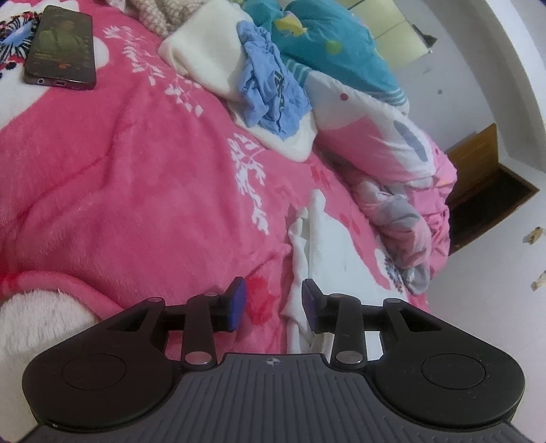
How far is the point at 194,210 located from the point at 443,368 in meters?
0.17

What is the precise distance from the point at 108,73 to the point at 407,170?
29.25 inches

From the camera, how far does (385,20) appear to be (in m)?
1.41

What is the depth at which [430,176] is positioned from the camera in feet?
2.42

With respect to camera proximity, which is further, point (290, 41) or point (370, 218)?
point (370, 218)

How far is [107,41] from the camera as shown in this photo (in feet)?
0.61

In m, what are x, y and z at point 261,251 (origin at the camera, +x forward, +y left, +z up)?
(0.218, 0.010, -0.025)

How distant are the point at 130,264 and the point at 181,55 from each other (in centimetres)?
30.7

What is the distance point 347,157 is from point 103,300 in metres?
0.69

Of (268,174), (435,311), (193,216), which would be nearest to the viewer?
(193,216)

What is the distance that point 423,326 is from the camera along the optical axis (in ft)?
0.23

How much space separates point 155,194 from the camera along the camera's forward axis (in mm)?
155

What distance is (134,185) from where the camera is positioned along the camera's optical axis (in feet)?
0.47

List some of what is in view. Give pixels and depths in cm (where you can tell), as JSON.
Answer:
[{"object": "folded cream garment", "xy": [205, 51], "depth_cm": 32.1}, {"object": "crumpled blue garment", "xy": [270, 92], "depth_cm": 35.3}, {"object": "pink fleece blanket", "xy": [119, 170], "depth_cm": 13.7}, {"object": "teal pillow", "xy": [328, 37], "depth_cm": 52.3}, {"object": "bunched pink quilt", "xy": [392, 153], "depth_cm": 62.9}, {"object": "small white cloth", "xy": [321, 239]}]

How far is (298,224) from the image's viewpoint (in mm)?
285

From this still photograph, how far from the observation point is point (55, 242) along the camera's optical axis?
9.3 cm

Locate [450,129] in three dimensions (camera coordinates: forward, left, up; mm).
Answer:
(2013, -1808, 949)
